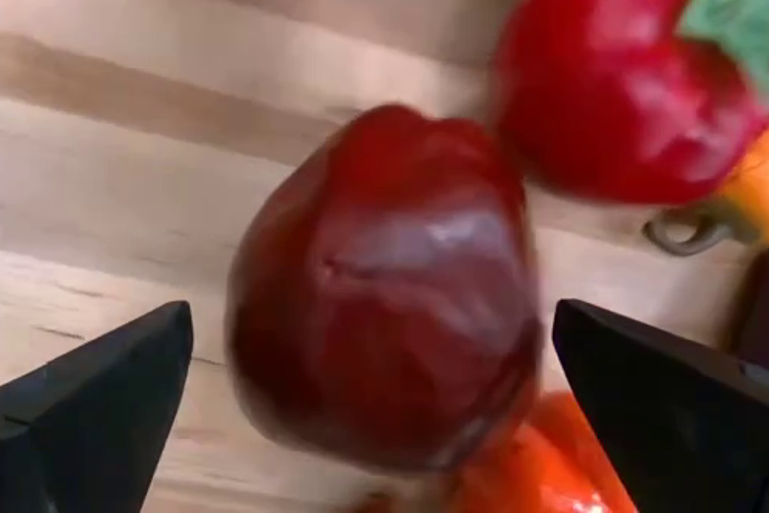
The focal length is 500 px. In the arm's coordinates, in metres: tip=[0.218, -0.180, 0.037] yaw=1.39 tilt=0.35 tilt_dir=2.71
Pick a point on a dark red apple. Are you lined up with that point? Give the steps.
Dark red apple: pixel (383, 291)
Spot straight below the gripper: (384, 321)
Gap right in the image ≈ -0.004 m
Gap up in the image ≈ 0.009 m
Image right, in the arm's axes = (cos(yaw), sin(yaw)) = (cos(1.39), sin(1.39)) = (0.180, 0.984)
Image up, in the arm's axes = (-sin(yaw), cos(yaw)) = (-0.984, 0.180)
Move = gap right · image right + gap up · image up = -0.004 · (0.180, 0.984) + 0.009 · (-0.984, 0.180) = (-0.010, -0.002) m
Target = tip + move = (0.218, -0.180) + (-0.010, -0.002) = (0.208, -0.182) m
Length of the move = √((-0.010)² + (-0.002)²) = 0.010 m
Lined up (within 0.02 m)? 0.010 < 0.02, so yes
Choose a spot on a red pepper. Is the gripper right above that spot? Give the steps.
Red pepper: pixel (612, 71)
Spot straight below the gripper: (384, 321)
Gap right in the image ≈ 0.054 m
Gap up in the image ≈ 0.056 m
Image right, in the arm's axes = (cos(yaw), sin(yaw)) = (cos(1.39), sin(1.39)) = (0.180, 0.984)
Image up, in the arm's axes = (-sin(yaw), cos(yaw)) = (-0.984, 0.180)
Move = gap right · image right + gap up · image up = 0.054 · (0.180, 0.984) + 0.056 · (-0.984, 0.180) = (-0.045, 0.063) m
Target = tip + move = (0.218, -0.180) + (-0.045, 0.063) = (0.173, -0.117) m
Length of the move = √((-0.045)² + 0.063²) = 0.077 m
Lined up (within 0.02 m)? 0.077 ≥ 0.02, so no
